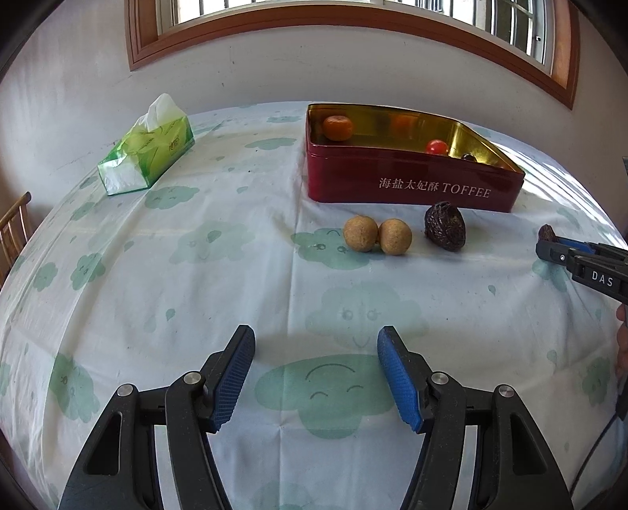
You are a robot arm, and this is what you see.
Going straight from the spot at pixel <382, 446> to the dark wrinkled fruit located at <445, 226> covers 0.14 m.
The green tissue pack located at <150, 148> lies at roughly 0.23 m from the camera.
The dark wrinkled fruit located at <445, 226> is at a depth of 0.15 m.
In this photo, of the spot at pixel <372, 343> and the red toffee tin located at <410, 184>, the more distant one is the red toffee tin located at <410, 184>.
